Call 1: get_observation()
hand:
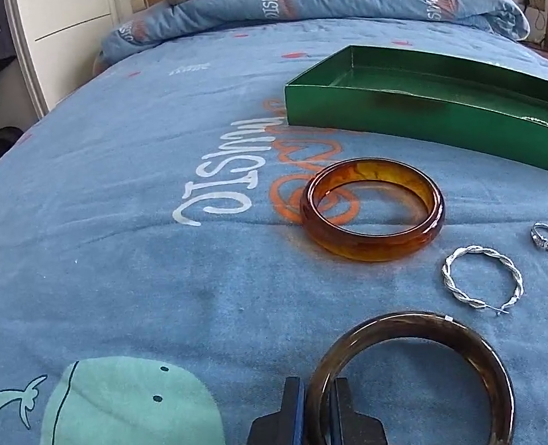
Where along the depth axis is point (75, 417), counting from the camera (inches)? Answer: 4.7 in
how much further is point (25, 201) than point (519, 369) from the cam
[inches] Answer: 7.9 in
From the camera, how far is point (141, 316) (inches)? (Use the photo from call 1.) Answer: 6.1 in
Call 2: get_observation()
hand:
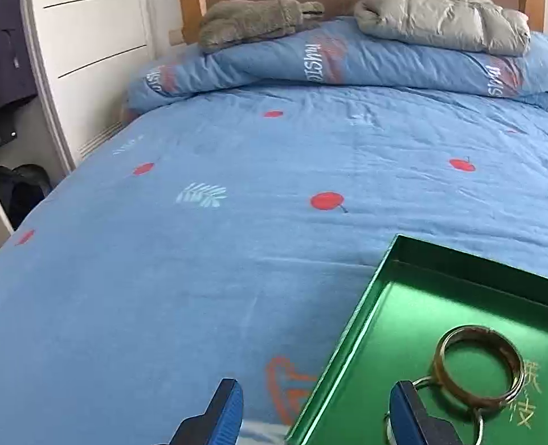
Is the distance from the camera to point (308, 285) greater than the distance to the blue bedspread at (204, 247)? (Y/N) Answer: N
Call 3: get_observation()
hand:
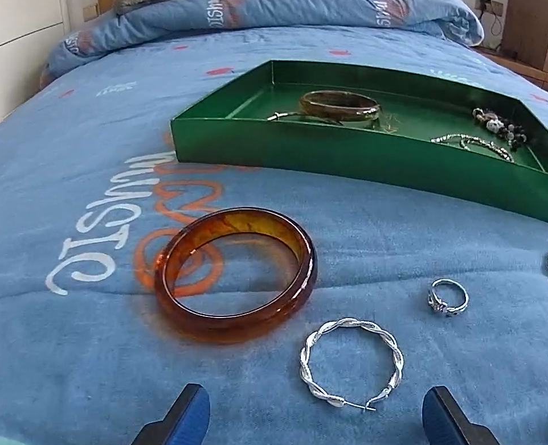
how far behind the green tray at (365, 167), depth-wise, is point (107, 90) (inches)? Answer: 12.4 in
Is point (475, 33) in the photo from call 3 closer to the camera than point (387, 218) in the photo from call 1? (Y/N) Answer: N
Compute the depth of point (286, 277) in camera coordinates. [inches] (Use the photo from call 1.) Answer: 6.2 in
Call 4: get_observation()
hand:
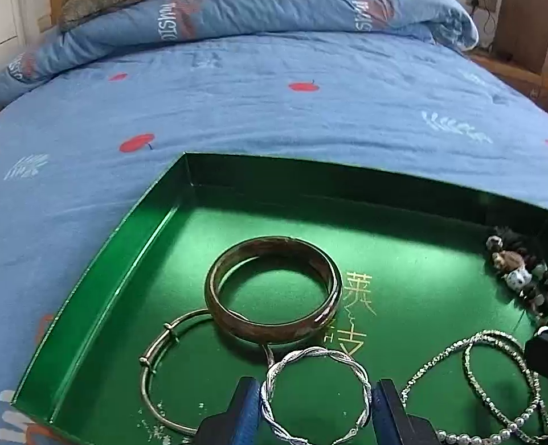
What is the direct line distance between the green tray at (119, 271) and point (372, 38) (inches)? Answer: 35.6 in
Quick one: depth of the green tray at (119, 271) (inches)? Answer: 8.1 in
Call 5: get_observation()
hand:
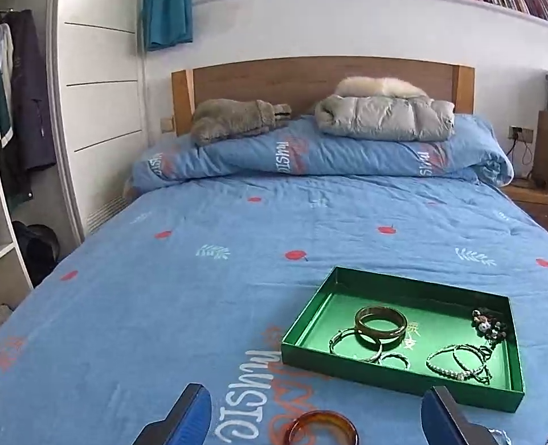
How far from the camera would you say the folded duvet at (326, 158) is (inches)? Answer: 51.4 in
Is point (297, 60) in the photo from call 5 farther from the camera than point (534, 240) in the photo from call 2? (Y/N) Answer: Y
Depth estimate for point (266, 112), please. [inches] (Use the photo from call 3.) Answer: 13.0 in
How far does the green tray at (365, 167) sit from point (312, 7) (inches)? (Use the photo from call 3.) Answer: 41.3 in
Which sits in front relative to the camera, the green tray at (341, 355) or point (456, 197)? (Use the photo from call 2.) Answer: the green tray at (341, 355)
